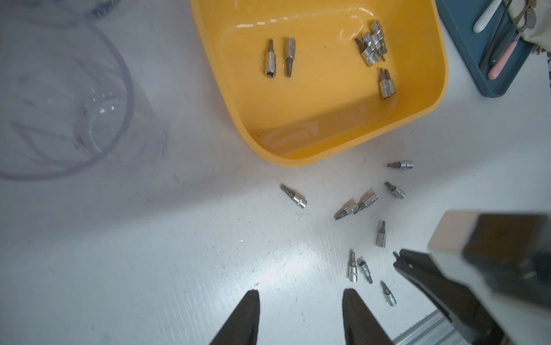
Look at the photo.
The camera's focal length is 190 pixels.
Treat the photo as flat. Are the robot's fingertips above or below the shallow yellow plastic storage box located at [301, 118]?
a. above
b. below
b
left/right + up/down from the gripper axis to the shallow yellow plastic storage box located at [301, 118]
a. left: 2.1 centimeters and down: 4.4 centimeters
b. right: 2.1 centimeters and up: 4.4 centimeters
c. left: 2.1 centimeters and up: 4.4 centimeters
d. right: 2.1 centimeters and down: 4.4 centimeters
b
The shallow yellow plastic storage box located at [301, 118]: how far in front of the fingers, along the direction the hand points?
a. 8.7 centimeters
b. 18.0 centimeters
b
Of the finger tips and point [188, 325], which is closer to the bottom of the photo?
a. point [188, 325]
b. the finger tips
a
